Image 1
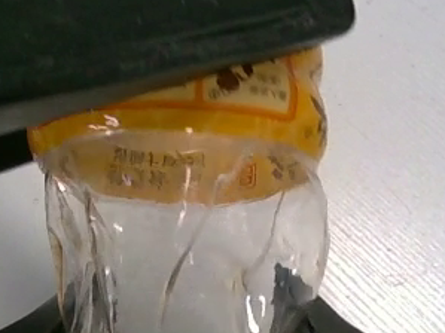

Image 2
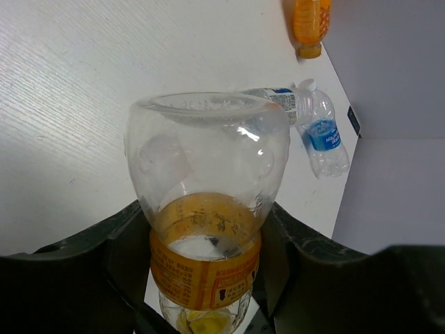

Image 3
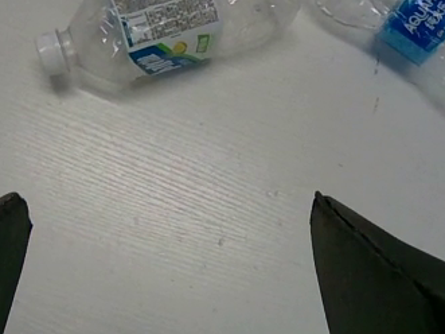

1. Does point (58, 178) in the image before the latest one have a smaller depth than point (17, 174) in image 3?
yes
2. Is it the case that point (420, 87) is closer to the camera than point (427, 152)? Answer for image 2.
yes
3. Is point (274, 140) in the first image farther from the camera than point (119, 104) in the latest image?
no
